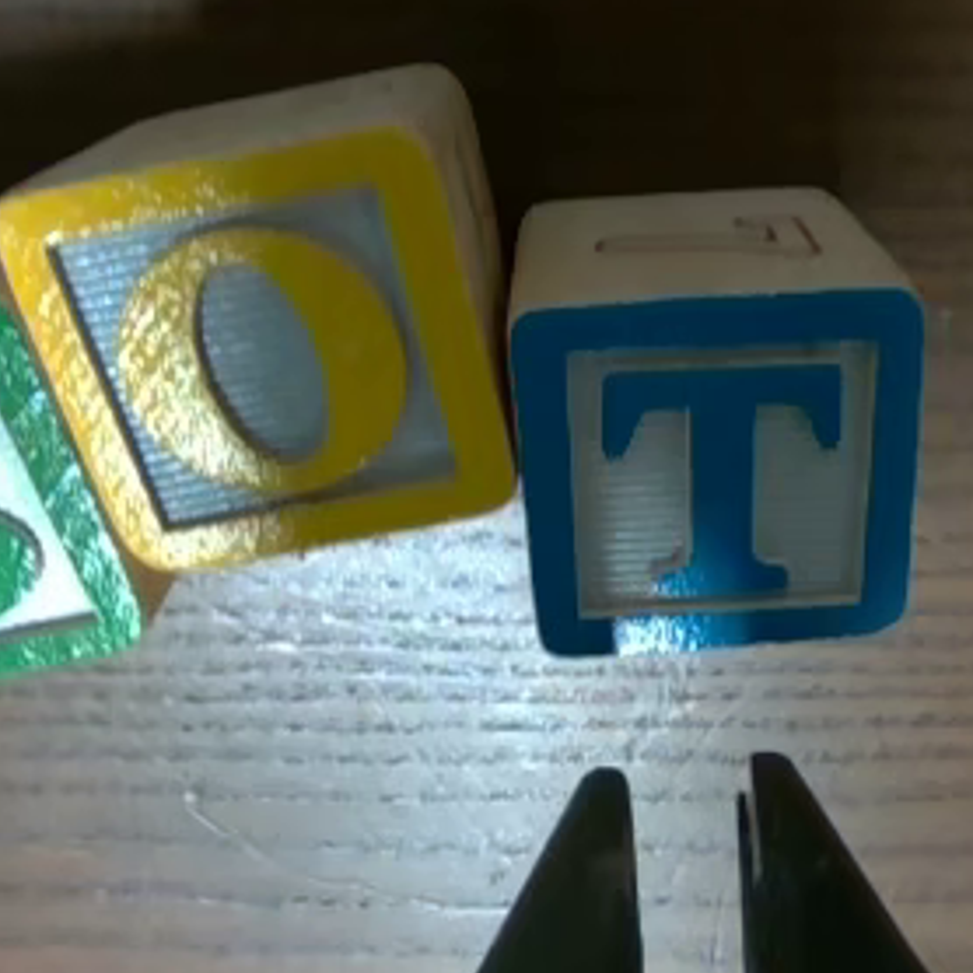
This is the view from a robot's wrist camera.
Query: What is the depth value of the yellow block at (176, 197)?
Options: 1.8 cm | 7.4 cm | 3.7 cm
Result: 7.4 cm
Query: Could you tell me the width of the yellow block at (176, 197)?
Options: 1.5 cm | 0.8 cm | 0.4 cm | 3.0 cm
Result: 3.0 cm
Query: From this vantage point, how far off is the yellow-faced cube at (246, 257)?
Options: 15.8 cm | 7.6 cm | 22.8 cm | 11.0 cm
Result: 7.6 cm
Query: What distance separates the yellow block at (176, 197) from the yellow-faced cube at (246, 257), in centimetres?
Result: 0.6 cm.
